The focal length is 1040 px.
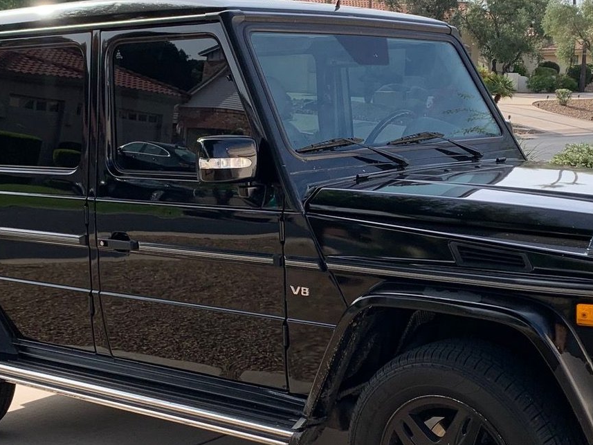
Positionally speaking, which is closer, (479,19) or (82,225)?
(82,225)

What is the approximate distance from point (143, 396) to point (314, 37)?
1642 millimetres

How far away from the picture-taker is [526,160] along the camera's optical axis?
4.81 m

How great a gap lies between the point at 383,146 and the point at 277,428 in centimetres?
125

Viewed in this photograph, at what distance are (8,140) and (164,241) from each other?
1144 mm

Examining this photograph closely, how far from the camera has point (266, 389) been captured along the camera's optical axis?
4.05 meters

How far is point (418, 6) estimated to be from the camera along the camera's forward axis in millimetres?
63768

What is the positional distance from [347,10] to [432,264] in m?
1.61

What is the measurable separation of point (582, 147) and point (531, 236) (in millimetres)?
8790

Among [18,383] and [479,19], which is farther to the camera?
[479,19]

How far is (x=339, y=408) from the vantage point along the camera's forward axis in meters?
3.83

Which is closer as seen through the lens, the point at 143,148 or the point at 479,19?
the point at 143,148

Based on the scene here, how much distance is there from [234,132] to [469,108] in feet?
4.29

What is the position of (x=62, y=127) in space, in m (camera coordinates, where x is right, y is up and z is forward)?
(-1.03, 0.42, 4.66)

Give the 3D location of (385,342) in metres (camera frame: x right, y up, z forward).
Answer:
(0.32, -0.44, 3.75)

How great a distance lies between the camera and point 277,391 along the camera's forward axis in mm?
4014

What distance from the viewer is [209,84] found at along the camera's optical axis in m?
4.14

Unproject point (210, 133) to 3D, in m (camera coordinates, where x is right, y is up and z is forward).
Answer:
(-0.34, 0.35, 4.11)

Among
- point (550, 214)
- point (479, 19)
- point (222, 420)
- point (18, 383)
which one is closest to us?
point (550, 214)

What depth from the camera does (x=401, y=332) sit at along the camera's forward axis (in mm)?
3747

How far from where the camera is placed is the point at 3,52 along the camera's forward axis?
495cm

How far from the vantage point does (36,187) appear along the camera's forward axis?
4742 mm

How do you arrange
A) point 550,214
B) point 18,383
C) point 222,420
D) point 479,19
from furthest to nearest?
point 479,19, point 18,383, point 222,420, point 550,214
